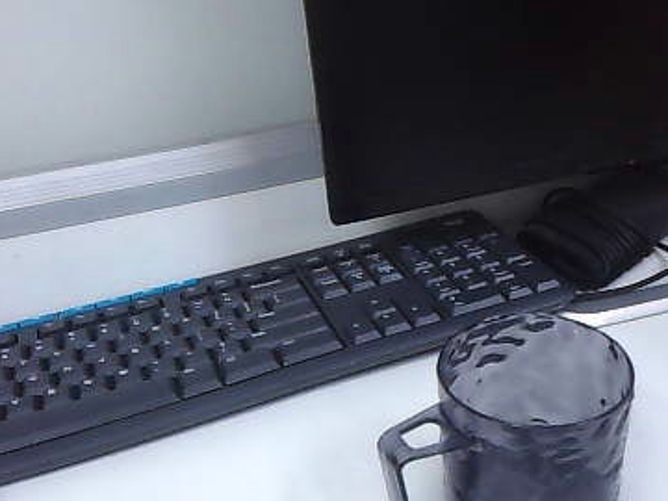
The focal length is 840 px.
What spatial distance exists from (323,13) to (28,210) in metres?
0.23

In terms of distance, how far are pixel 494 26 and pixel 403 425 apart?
0.814ft

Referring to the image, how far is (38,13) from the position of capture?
19.74 inches

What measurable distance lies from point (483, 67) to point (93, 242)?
269 millimetres

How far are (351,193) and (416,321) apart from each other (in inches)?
3.33

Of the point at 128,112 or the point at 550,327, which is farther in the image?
the point at 128,112

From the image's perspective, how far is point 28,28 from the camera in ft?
1.65

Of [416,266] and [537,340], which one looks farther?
[416,266]

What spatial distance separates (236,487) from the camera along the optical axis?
16.60 inches

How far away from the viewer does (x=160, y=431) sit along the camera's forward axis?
453 millimetres

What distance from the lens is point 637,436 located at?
1.404 ft

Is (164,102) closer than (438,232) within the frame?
Yes

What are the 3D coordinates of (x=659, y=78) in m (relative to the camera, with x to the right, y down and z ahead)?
(0.199, -0.105, 0.515)

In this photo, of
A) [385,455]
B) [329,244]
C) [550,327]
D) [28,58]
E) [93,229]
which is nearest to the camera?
[385,455]

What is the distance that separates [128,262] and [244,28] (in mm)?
169

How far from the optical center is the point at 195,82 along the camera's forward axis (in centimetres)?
54.4

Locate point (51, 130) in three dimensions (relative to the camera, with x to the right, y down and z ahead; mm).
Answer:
(-174, -73, 532)

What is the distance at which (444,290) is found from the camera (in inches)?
20.51

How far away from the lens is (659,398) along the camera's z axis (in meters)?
0.45

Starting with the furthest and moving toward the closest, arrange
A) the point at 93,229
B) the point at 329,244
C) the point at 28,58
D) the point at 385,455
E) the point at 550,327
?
the point at 329,244, the point at 93,229, the point at 28,58, the point at 550,327, the point at 385,455

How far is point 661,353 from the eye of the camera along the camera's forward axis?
489 mm

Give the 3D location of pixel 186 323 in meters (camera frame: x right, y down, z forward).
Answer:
(-0.090, 0.045, 0.518)

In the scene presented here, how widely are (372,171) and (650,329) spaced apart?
198 millimetres
